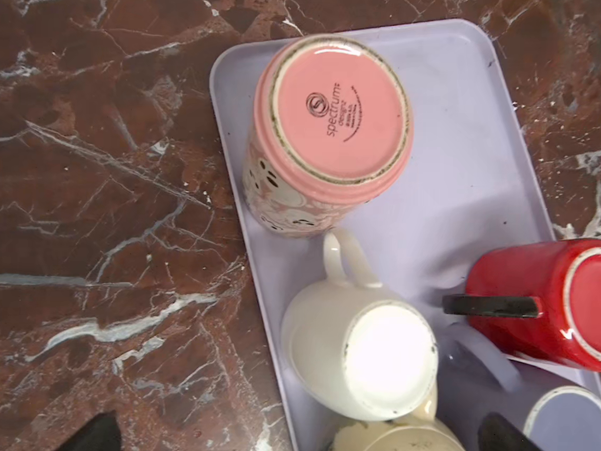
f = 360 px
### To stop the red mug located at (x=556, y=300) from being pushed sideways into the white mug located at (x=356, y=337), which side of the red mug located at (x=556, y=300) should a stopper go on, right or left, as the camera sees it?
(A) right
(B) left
(B) left

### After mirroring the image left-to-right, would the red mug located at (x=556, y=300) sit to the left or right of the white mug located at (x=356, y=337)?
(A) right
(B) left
(B) left

